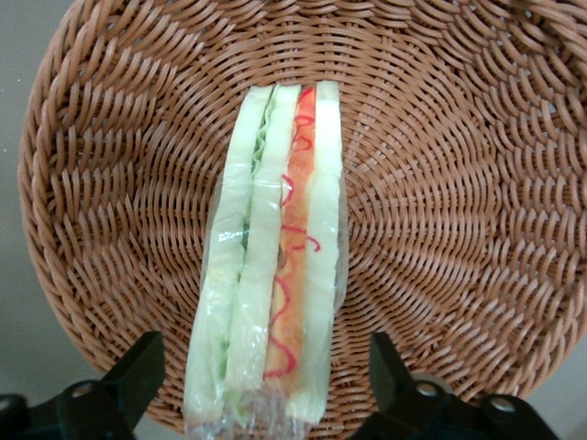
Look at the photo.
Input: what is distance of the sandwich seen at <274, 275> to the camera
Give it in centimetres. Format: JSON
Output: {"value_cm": 13.0}
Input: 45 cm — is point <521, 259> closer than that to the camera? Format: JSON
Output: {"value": true}
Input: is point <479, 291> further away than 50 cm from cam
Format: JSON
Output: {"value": false}
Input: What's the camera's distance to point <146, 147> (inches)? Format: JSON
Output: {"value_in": 8.1}
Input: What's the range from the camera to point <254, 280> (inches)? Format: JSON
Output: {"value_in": 5.1}
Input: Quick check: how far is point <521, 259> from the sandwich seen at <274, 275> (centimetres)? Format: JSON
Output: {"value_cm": 15.4}
